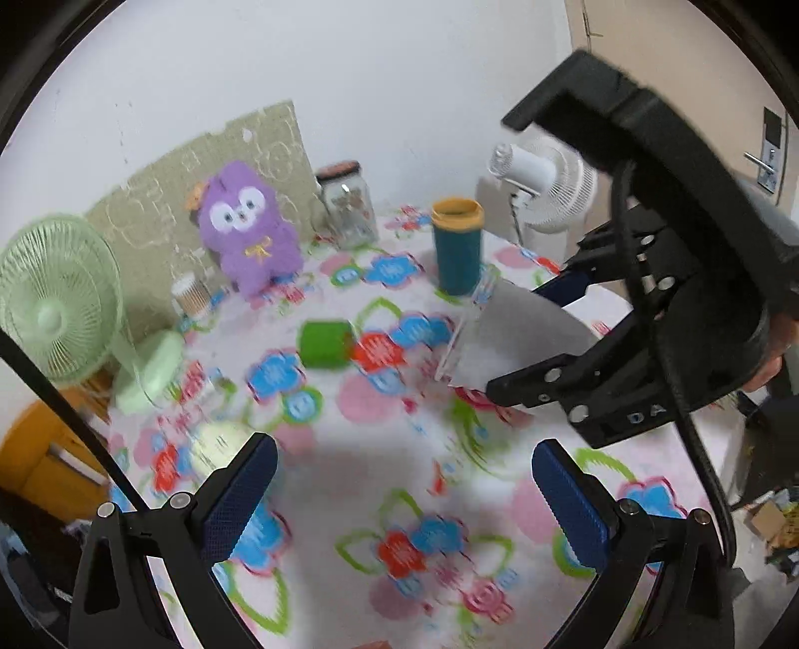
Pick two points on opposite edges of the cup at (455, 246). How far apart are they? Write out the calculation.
Physical size ≈ 5.0 cm
Edges: (435, 246), (481, 246)
Size in pixels = 481 − 435 = 46 px
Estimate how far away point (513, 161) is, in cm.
56.4
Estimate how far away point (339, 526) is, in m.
0.21
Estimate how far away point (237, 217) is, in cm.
38.2
